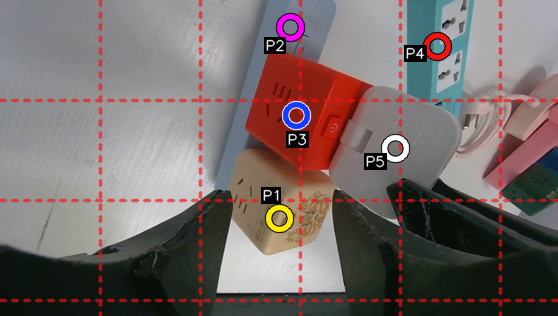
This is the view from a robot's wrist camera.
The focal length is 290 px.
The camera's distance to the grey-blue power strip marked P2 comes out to 8 in.
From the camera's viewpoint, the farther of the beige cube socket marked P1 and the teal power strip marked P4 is the teal power strip.
